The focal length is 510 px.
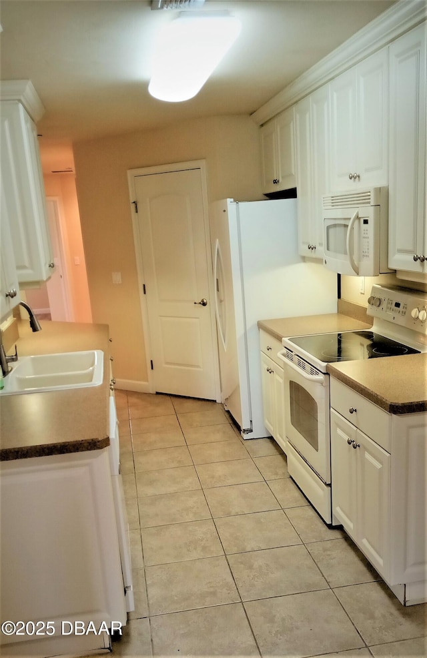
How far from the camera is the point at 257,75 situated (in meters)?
2.85

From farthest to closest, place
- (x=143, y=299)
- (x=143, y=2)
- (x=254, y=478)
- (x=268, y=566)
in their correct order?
(x=143, y=299) > (x=254, y=478) > (x=268, y=566) > (x=143, y=2)

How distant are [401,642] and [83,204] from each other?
4.20 m

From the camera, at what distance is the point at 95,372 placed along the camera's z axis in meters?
2.56

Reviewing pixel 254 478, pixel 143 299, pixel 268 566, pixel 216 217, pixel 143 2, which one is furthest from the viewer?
pixel 143 299

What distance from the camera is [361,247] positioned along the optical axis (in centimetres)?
247

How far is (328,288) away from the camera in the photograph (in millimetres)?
3590

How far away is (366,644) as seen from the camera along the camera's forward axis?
6.11 ft

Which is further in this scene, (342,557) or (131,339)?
(131,339)

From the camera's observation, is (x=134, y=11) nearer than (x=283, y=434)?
Yes

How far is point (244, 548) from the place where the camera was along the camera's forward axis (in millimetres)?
2463

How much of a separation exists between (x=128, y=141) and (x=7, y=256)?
2.43 metres

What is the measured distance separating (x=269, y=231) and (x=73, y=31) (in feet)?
5.84

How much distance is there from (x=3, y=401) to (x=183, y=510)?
3.88ft

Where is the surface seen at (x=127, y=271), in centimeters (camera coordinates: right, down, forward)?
(-80, -54, 473)

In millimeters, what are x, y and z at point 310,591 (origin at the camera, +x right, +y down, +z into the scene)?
(410, 1108, 2146)

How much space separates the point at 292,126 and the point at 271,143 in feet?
1.37

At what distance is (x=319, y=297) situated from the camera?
3594 millimetres

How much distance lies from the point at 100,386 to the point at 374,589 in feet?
4.84

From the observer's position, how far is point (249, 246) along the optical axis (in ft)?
11.3

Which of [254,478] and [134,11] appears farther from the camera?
[254,478]

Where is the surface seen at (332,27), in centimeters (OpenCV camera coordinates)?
(52, -132, 223)

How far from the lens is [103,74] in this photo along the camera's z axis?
8.65ft
